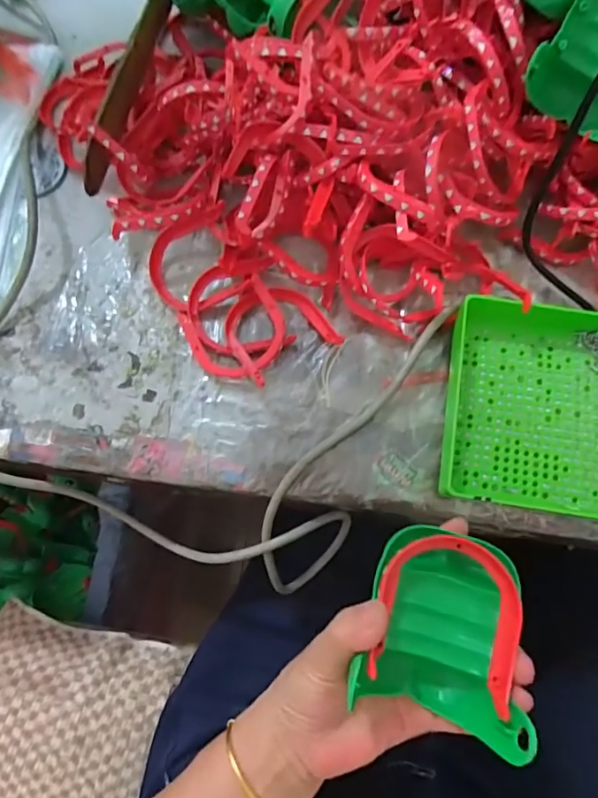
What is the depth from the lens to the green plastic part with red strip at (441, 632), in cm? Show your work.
Edges: (491, 544), (492, 752)
Real size parallel to the image plane ≈ 11.3 cm
Apparent size = √((492 − 491)² + (752 − 544)²) = 208 px
Focal length ≈ 500 px
Depth = focal length × real size ÷ apparent size = 500 × 11.3 ÷ 208 = 27.2 cm
